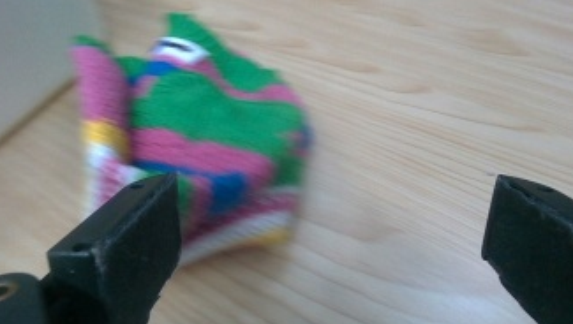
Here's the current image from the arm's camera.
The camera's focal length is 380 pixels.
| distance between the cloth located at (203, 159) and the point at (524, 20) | 254mm |
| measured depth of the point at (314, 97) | 227mm |
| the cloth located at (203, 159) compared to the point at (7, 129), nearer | The cloth located at (203, 159) |
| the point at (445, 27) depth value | 265mm |
